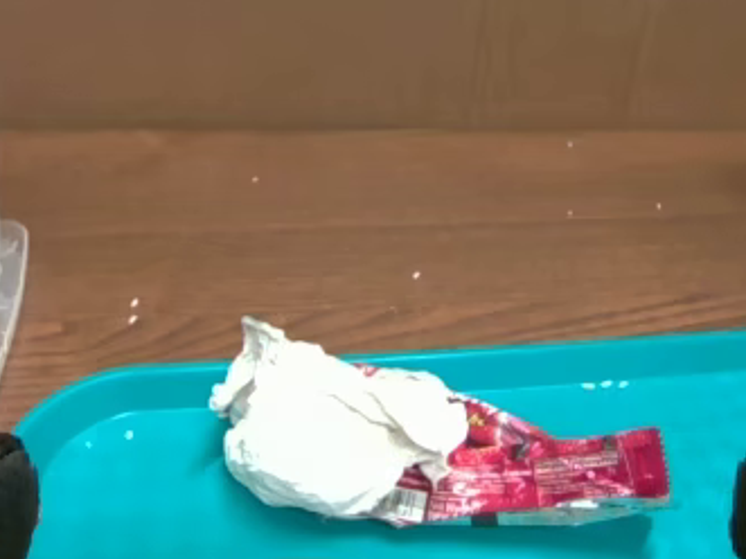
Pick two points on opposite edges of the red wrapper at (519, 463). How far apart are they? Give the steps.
True size ≈ 4.0 cm
Edges: (519, 420), (519, 524)
Apparent size = 524 - 420 = 104 px
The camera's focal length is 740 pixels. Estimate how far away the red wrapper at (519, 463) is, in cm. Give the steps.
Distance = focal length · true size / apparent size = 740 · 4.0 / 104 = 28.5 cm
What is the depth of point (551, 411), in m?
0.34
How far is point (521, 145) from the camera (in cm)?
61.7
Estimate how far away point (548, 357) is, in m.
0.36
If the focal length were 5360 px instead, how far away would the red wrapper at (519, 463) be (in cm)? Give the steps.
Distance = focal length · true size / apparent size = 5360 · 4.0 / 104 = 206.2 cm
